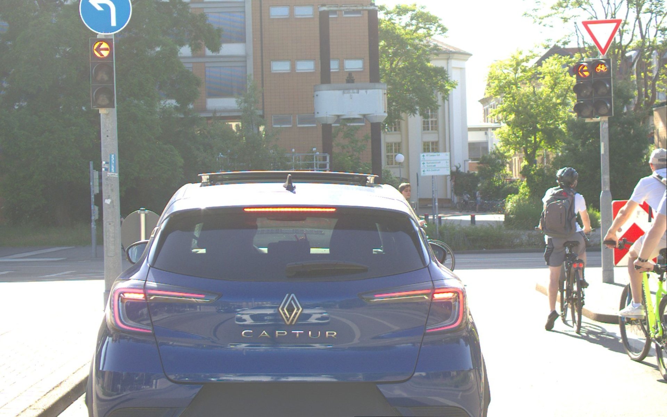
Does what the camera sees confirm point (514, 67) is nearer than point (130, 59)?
No

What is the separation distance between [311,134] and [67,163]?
1187 inches

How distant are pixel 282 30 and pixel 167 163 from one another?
28.0 meters

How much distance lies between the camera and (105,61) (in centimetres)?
5178

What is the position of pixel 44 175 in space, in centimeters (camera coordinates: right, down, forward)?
(-1248, -125, 5173)

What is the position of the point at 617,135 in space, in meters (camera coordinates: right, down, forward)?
(9.23, -2.22, 38.39)

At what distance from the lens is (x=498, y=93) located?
78.9 m

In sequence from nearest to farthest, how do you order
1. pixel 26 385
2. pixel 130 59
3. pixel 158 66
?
pixel 26 385 < pixel 158 66 < pixel 130 59

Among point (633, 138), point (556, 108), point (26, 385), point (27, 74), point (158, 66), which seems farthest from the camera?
point (556, 108)

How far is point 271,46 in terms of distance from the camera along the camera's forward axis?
7942cm

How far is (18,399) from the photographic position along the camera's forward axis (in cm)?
803

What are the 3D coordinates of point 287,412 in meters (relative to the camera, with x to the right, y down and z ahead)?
(-0.18, 0.83, 4.79)

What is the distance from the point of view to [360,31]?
79562 millimetres

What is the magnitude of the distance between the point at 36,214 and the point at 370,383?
6022 cm

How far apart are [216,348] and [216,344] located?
0.06 ft

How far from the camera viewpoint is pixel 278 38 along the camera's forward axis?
7940 cm

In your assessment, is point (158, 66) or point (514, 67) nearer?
point (158, 66)

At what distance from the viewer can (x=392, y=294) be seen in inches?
197

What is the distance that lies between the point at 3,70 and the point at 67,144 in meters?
4.40

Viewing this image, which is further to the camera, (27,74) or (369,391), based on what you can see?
(27,74)

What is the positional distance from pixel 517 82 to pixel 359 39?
35.6 feet

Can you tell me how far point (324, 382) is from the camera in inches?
189

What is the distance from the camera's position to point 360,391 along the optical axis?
485 centimetres
